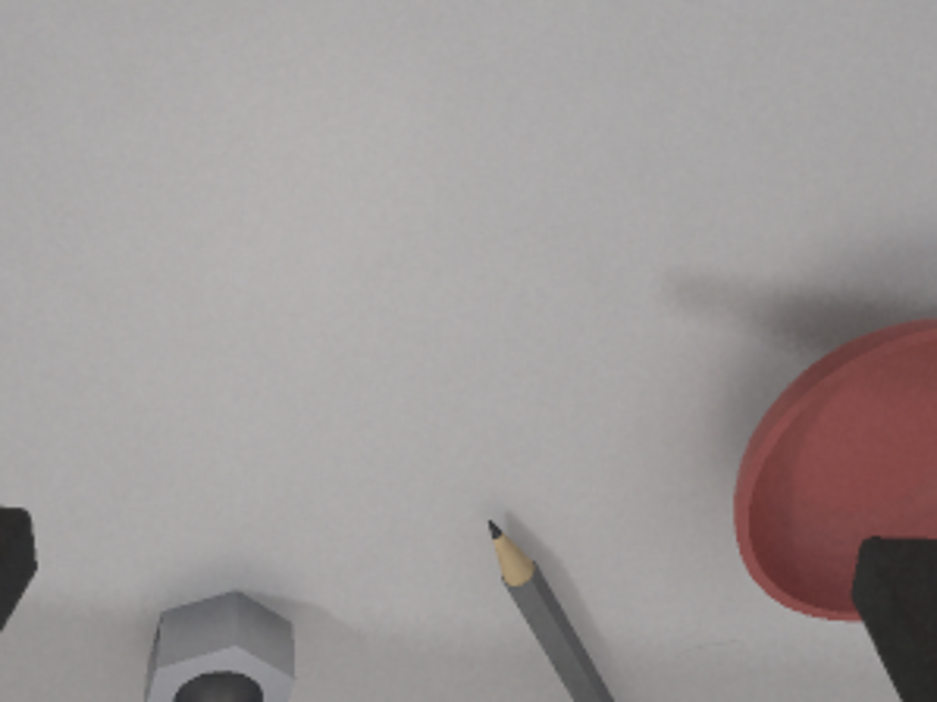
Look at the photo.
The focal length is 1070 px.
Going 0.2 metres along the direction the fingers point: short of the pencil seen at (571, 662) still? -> No.
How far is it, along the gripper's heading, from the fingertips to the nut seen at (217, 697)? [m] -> Approx. 0.115 metres.
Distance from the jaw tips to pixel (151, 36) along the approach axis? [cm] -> Approx. 10.2 centimetres.
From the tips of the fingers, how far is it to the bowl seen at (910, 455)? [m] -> Approx. 0.200 metres.
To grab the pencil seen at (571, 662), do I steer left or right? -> Right.
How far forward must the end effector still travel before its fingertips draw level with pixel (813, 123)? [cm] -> Approx. 12.8 centimetres.
